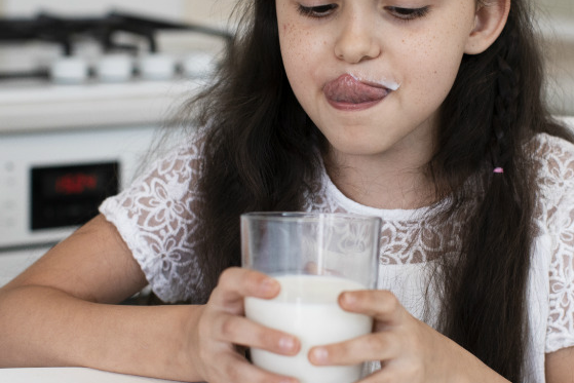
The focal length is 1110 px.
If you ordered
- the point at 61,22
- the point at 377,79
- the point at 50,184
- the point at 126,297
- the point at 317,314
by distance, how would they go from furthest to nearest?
1. the point at 61,22
2. the point at 50,184
3. the point at 126,297
4. the point at 377,79
5. the point at 317,314

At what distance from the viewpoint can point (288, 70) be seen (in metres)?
0.99

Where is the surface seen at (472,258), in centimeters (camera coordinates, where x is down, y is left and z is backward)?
(6, -18, -104)

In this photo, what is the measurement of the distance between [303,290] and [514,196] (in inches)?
16.1

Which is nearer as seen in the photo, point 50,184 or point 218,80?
point 218,80

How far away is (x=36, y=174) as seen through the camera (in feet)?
4.95

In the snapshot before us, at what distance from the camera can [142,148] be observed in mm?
1575

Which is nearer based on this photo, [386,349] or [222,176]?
[386,349]

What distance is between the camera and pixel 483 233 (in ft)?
3.42

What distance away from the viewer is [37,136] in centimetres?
150

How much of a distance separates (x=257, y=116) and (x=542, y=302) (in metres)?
0.34

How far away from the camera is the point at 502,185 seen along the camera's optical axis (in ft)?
3.45

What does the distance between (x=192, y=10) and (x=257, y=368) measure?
160 centimetres

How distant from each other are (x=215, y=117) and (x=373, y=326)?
1.61 feet

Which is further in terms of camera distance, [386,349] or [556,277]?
[556,277]

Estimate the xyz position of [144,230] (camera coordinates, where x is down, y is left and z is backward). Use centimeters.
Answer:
(4, 14, -110)

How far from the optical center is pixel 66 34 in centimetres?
177

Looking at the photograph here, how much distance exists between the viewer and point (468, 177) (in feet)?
3.60

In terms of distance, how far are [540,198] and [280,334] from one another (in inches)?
17.4

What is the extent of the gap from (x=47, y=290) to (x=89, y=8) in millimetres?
1257

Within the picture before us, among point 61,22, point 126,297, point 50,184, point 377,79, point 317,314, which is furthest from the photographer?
point 61,22

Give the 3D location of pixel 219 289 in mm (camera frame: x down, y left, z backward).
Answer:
(63, 44, -723)

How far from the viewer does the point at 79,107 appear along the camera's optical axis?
1486 mm
